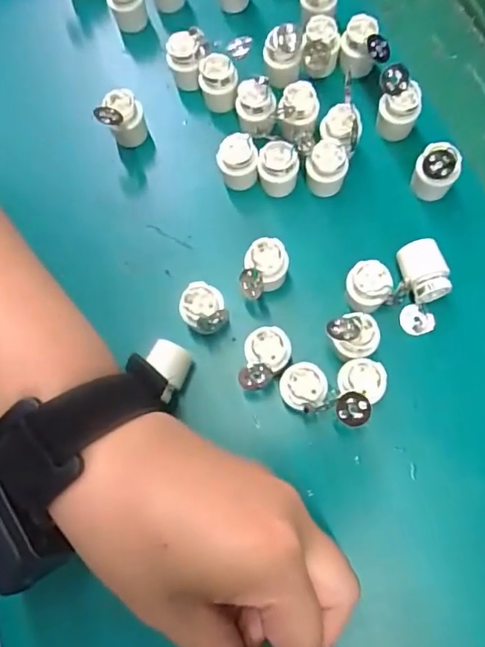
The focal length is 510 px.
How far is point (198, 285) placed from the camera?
9.66 inches

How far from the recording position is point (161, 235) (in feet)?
0.928

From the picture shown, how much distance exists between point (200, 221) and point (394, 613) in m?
0.231

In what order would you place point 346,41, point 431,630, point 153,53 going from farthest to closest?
point 153,53
point 346,41
point 431,630

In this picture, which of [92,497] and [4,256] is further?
[4,256]

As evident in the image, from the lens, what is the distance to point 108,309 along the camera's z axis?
0.282 metres

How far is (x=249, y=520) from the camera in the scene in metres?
0.177

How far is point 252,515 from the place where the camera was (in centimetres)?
17.8

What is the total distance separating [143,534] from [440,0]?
34.5cm

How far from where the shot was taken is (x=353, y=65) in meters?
0.292

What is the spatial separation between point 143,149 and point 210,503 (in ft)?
0.691

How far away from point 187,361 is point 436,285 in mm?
125

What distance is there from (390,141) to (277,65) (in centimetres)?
7.7

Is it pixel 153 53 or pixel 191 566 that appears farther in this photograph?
pixel 153 53

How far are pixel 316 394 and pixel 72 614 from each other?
0.157 meters

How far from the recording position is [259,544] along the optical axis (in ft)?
0.561

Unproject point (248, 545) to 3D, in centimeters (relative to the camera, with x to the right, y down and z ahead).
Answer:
(0.2, 7.4, 17.1)

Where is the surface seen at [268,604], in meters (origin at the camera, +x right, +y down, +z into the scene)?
(0.009, 0.094, 0.172)

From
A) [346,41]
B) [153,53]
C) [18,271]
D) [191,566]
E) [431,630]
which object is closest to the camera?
[191,566]

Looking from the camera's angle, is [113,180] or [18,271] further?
[113,180]

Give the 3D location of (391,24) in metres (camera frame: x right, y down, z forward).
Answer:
(0.091, -0.182, 0.313)

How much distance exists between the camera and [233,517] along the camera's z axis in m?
0.177

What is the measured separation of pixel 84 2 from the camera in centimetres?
33.3
